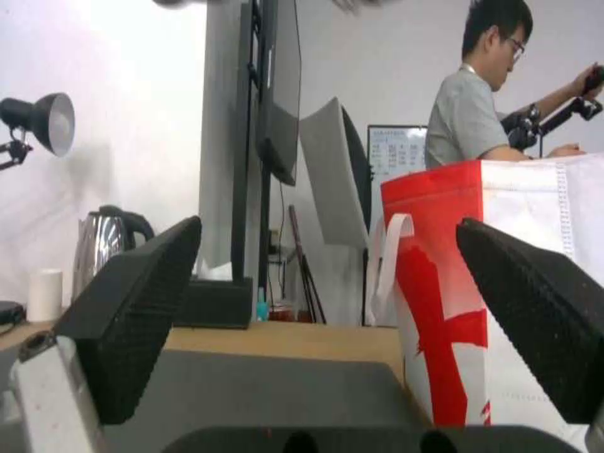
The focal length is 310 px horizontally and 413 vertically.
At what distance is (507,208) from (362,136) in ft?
8.985

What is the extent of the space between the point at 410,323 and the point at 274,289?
163.8 cm

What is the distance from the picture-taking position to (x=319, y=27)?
3.052 metres

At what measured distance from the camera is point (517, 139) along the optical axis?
3.656ft

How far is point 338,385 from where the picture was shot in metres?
0.557

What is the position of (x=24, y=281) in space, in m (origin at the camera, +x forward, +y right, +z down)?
(0.952, -0.881, 0.128)

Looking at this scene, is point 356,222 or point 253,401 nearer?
point 253,401

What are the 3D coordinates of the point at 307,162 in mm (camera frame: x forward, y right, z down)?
(2072, 12, -323)

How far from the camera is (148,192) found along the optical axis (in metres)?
0.937

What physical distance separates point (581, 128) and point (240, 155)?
125.79 inches

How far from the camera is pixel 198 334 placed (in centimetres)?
77.3

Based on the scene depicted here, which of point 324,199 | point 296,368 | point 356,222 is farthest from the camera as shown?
point 324,199

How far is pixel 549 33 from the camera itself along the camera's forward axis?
2798 mm

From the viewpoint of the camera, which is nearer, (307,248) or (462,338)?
(462,338)

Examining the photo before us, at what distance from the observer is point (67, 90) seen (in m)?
0.949

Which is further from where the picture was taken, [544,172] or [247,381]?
[247,381]

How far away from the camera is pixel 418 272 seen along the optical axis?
0.399 meters

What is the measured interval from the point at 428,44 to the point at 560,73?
3.812ft

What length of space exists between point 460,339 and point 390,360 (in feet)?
1.219

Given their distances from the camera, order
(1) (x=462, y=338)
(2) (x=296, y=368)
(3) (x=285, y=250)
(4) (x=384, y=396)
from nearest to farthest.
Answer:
(1) (x=462, y=338) → (4) (x=384, y=396) → (2) (x=296, y=368) → (3) (x=285, y=250)

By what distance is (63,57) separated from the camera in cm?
94.9

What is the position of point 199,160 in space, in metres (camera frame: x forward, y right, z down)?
(0.932, -0.323, -0.152)

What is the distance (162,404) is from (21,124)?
0.679 meters
